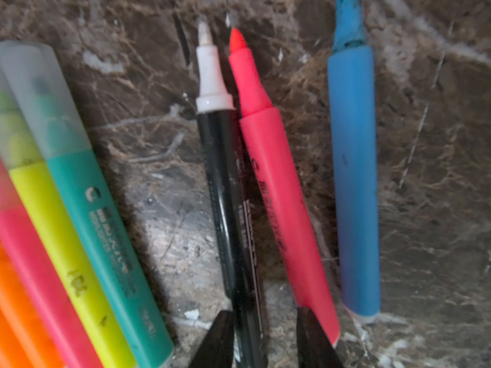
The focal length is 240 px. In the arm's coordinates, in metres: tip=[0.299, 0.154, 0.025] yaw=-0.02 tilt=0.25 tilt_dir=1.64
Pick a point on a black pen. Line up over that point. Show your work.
Black pen: at (217, 114)
Spot straight below the gripper: (266, 313)
Error right in the picture: about -0.018 m
Error up in the picture: about 0.076 m
Picture right, in the arm's axes = (cos(yaw), sin(yaw)) = (cos(-0.02), sin(-0.02)) = (1.000, -0.020)
Picture up, in the arm's axes = (-sin(yaw), cos(yaw)) = (0.020, 1.000)
Move = error right * picture right + error up * picture up = -0.018 * (1.000, -0.020) + 0.076 * (0.020, 1.000) = (-0.016, 0.076) m
Goal = tip + move = (0.299, 0.154) + (-0.016, 0.076) = (0.283, 0.230) m
Distance to move = sqrt((-0.016)^2 + 0.076^2) = 0.078 m
Lined up before moving (within 0.02 m)? 0.078 >= 0.02, so no
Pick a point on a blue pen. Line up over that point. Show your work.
Blue pen: at (351, 59)
Spot straight below the gripper: (266, 313)
Error right in the picture: about 0.026 m
Error up in the picture: about 0.092 m
Picture right, in the arm's axes = (cos(yaw), sin(yaw)) = (cos(-0.02), sin(-0.02)) = (1.000, -0.020)
Picture up, in the arm's axes = (-sin(yaw), cos(yaw)) = (0.020, 1.000)
Move = error right * picture right + error up * picture up = 0.026 * (1.000, -0.020) + 0.092 * (0.020, 1.000) = (0.028, 0.091) m
Goal = tip + move = (0.299, 0.154) + (0.028, 0.091) = (0.327, 0.245) m
Distance to move = sqrt(0.028^2 + 0.091^2) = 0.095 m
Lined up before moving (within 0.02 m)? 0.095 >= 0.02, so no
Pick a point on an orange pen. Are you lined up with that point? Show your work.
Orange pen: at (19, 313)
Spot straight below the gripper: (266, 313)
Error right in the picture: about -0.106 m
Error up in the picture: about -0.001 m
Picture right, in the arm's axes = (cos(yaw), sin(yaw)) = (cos(-0.02), sin(-0.02)) = (1.000, -0.020)
Picture up, in the arm's axes = (-sin(yaw), cos(yaw)) = (0.020, 1.000)
Move = error right * picture right + error up * picture up = -0.106 * (1.000, -0.020) + (-0.001) * (0.020, 1.000) = (-0.106, 0.001) m
Goal = tip + move = (0.299, 0.154) + (-0.106, 0.001) = (0.193, 0.155) m
Distance to move = sqrt((-0.106)^2 + 0.001^2) = 0.106 m
Lined up (within 0.02 m)? 0.106 >= 0.02, so no
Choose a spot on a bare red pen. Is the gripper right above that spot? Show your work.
Bare red pen: at (262, 124)
Spot straight below the gripper: (266, 313)
Error right in the picture: about -0.002 m
Error up in the picture: about 0.072 m
Picture right, in the arm's axes = (cos(yaw), sin(yaw)) = (cos(-0.02), sin(-0.02)) = (1.000, -0.020)
Picture up, in the arm's axes = (-sin(yaw), cos(yaw)) = (0.020, 1.000)
Move = error right * picture right + error up * picture up = -0.002 * (1.000, -0.020) + 0.072 * (0.020, 1.000) = (-0.001, 0.072) m
Goal = tip + move = (0.299, 0.154) + (-0.001, 0.072) = (0.298, 0.226) m
Distance to move = sqrt((-0.001)^2 + 0.072^2) = 0.072 m
Lined up (within 0.02 m)? 0.072 >= 0.02, so no
